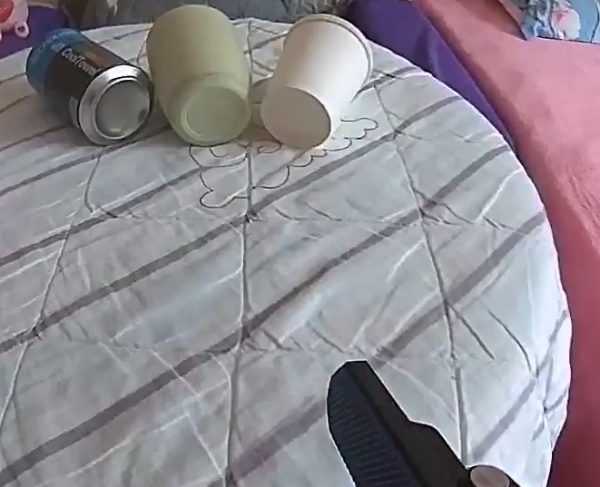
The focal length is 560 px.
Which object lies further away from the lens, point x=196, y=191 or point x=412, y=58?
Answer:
Point x=412, y=58.
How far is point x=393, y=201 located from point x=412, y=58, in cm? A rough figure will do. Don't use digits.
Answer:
Fifty-eight centimetres.
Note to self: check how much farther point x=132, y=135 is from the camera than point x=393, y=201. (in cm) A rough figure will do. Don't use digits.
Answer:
Six centimetres.
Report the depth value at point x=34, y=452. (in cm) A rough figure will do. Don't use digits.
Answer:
Twenty-two centimetres.
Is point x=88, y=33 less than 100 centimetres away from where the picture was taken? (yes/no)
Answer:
Yes.
